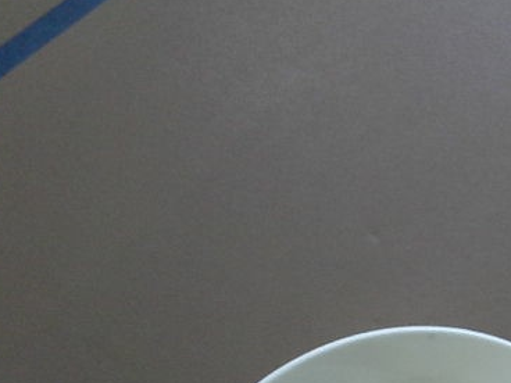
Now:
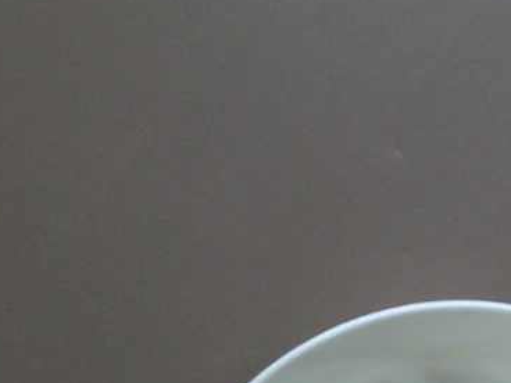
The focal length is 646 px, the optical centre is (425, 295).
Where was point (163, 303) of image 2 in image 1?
[153, 356]
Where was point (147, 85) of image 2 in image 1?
[160, 168]
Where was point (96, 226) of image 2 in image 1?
[100, 285]
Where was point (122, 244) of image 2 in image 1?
[122, 302]
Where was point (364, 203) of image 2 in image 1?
[342, 279]
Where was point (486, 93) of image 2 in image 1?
[452, 195]
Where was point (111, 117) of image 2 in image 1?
[125, 192]
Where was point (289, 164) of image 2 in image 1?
[279, 242]
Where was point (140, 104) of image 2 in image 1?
[152, 184]
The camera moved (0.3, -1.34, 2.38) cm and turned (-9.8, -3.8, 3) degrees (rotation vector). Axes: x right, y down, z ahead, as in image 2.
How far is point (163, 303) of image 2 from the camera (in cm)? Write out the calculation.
Same point in image 1: (153, 356)
Lens distortion: small
Without the rotation = (153, 356) rotated by (9.8, 3.8, -3) degrees = (204, 258)
Shift in y = 258 − 303 = -45 px
Pixels from centre = 258 − 295 = -37 px
Depth = (focal length × move down − pixels from centre × move ahead) / shift = (646 × (-1.34) − (-37) × 2.38) / (-45) = (-865.64 − (-88.06)) / (-45) = -777.58 / (-45) = 17.3 cm
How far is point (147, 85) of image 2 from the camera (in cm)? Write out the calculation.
Same point in image 1: (160, 168)
Lens distortion: small
Without the rotation = (160, 168) rotated by (9.8, 3.8, -3) degrees = (188, 67)
Shift in x = 188 − 147 = 41 px
Pixels from centre = 188 − 425 = -237 px
Depth = (focal length × move right − pixels from centre × move ahead) / shift = (646 × 0.3 − (-237) × 2.38) / 41 = (193.8 − (-564.06)) / 41 = 757.86 / 41 = 18.5 cm
